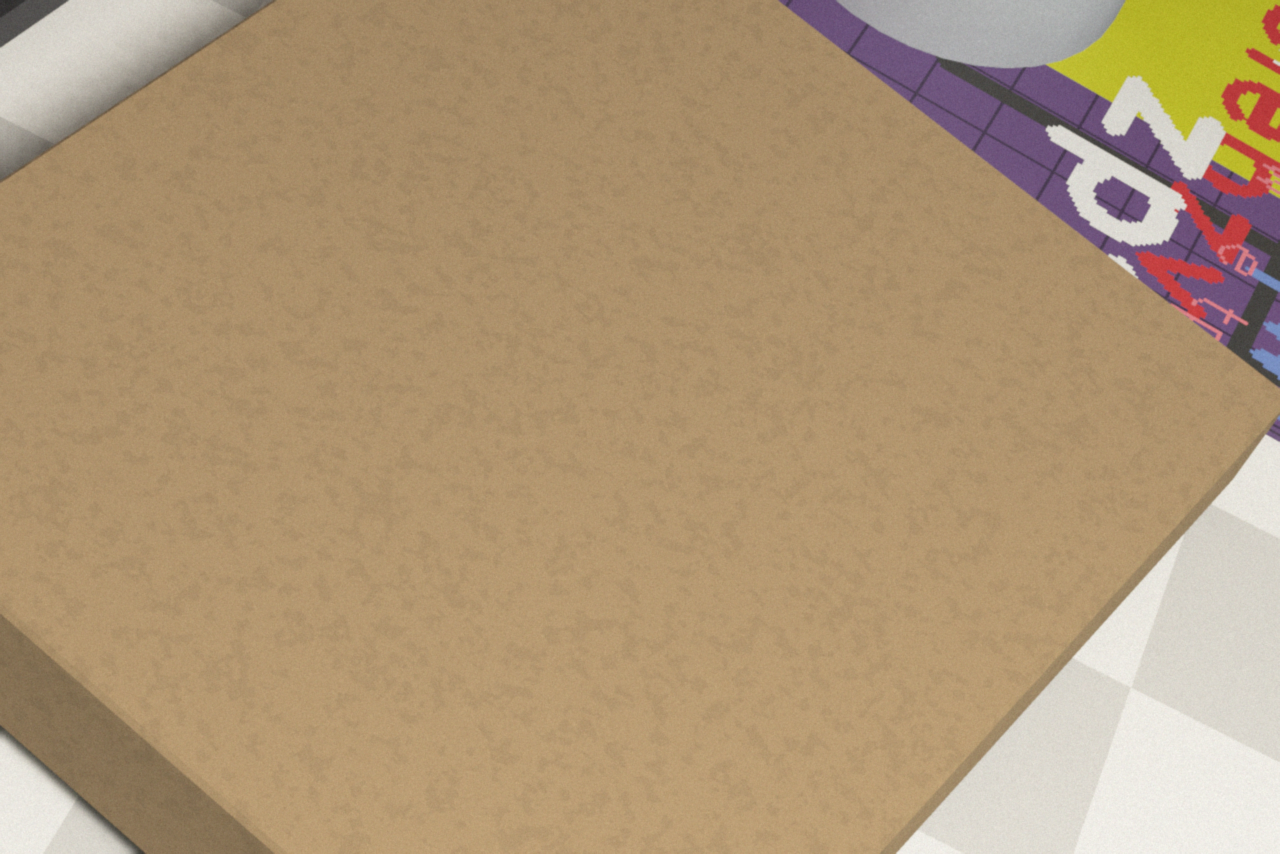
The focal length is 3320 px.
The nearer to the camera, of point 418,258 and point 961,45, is point 418,258.
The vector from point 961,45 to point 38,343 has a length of 195 millimetres.
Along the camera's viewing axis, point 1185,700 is 516 millimetres out.
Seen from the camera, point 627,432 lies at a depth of 481 millimetres.
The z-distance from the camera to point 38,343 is 459 millimetres.
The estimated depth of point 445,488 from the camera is 465 millimetres.
